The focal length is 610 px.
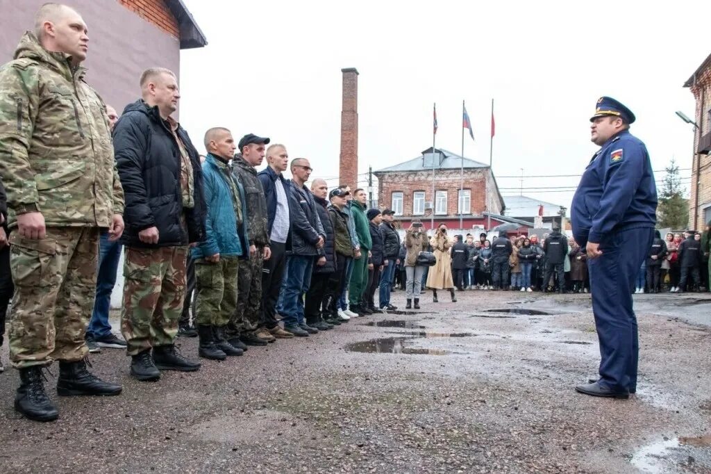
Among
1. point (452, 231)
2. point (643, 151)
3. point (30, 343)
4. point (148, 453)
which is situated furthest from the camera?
point (452, 231)

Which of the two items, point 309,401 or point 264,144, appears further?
point 264,144

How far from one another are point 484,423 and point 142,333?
2.52 metres

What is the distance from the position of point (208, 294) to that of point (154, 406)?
73.1 inches

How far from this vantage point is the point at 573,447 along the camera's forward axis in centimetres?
306

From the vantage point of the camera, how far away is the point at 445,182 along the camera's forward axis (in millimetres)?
51125

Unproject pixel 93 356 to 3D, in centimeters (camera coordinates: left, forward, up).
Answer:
(232, 542, -106)

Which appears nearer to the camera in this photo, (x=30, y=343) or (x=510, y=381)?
(x=30, y=343)

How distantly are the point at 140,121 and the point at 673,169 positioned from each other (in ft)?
233

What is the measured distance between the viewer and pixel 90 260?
3834 millimetres

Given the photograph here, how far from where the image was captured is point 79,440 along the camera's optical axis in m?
3.01

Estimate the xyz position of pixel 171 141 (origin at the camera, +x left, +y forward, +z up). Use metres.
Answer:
(1.41, 4.68, 0.73)

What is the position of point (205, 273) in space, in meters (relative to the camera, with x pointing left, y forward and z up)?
(1.32, 5.41, -0.32)

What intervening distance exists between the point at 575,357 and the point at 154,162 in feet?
14.0

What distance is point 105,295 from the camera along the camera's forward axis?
6.12 m

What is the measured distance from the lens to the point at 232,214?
561cm

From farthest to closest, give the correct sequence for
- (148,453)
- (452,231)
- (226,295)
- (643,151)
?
1. (452,231)
2. (226,295)
3. (643,151)
4. (148,453)

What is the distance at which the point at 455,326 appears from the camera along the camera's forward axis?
8.96 meters

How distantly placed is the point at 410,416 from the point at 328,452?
746 millimetres

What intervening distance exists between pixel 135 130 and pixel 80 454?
2.42 m

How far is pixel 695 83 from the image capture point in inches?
1026

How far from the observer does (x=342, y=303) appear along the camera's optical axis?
10281 mm

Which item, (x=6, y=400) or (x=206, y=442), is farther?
(x=6, y=400)
